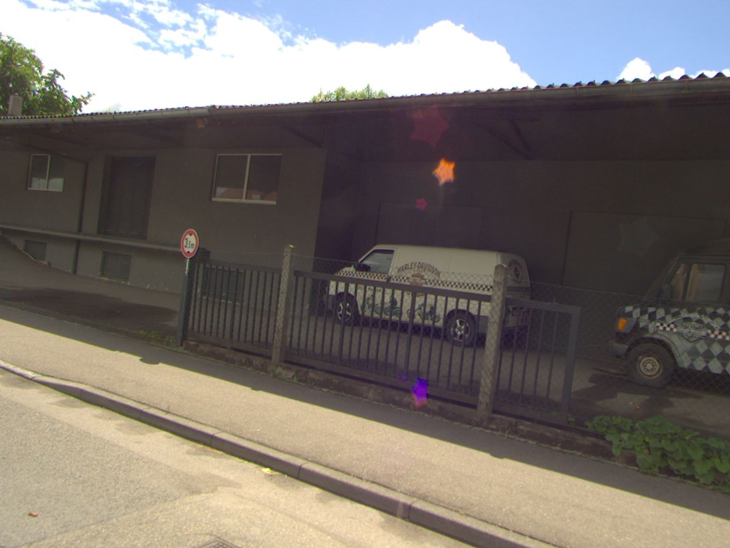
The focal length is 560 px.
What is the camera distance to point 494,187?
1295 cm

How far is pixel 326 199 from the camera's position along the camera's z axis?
46.3 ft

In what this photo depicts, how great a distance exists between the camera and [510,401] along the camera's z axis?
5.94m

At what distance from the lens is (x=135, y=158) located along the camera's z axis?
743 inches

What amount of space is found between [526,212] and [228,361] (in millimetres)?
7468

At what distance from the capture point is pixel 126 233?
19.0 meters

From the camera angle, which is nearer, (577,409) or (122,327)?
(577,409)

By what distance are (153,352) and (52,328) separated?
2.52 meters

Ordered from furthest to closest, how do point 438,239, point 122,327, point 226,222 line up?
point 226,222 > point 438,239 > point 122,327

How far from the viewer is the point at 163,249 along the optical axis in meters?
16.5

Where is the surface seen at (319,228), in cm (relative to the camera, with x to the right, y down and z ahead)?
(-108, -107, 1404)

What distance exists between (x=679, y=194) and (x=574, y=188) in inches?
82.0

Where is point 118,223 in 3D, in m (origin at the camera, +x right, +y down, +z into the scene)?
(-7.99, -1.55, 19.19)

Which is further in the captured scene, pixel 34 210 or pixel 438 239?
pixel 34 210

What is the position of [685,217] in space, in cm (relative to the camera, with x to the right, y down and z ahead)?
(628, -108, 1061)

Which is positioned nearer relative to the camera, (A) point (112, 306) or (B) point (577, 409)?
(B) point (577, 409)

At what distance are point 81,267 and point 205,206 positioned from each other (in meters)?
6.22

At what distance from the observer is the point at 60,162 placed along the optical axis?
21134 millimetres

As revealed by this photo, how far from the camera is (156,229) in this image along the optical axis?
17.6 meters

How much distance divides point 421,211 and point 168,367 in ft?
26.5

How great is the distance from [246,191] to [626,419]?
11920 millimetres

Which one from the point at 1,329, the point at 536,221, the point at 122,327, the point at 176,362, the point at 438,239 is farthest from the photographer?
the point at 438,239

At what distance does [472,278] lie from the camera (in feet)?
36.2
